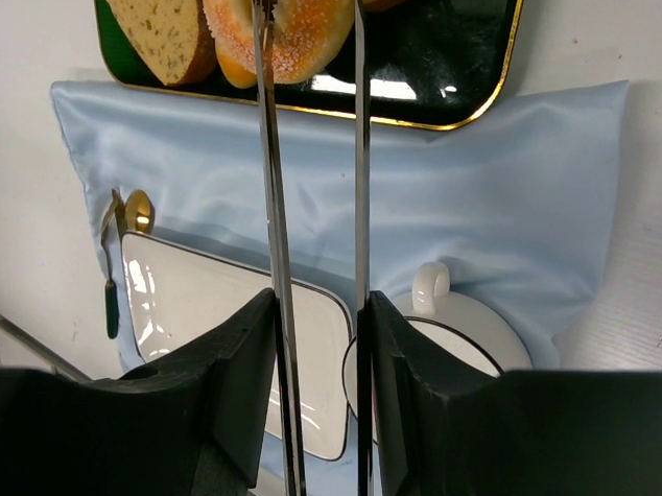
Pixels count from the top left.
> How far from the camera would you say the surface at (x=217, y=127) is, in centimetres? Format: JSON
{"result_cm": 29.0}
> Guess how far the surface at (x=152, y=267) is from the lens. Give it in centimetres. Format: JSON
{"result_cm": 38.8}
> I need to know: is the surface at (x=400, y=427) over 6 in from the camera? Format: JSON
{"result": false}
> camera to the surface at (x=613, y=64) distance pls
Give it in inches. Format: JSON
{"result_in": 7.1}
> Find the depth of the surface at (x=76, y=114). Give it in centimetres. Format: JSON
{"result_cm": 37.9}
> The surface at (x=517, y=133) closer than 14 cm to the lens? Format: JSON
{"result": false}
